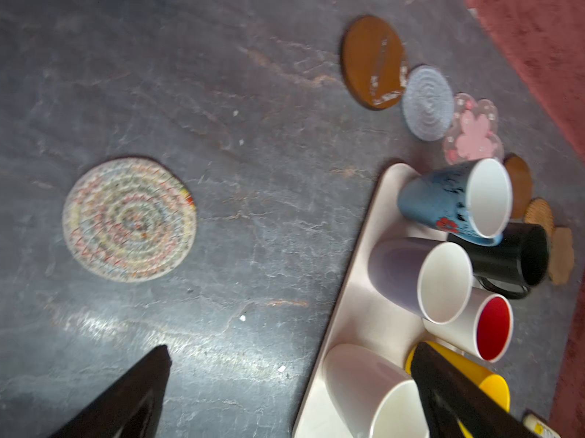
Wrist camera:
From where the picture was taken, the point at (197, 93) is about 249 millimeters away.
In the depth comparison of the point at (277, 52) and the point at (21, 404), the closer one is the point at (21, 404).
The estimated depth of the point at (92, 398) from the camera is 221 millimeters.
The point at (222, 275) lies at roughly 265 millimeters from the camera.
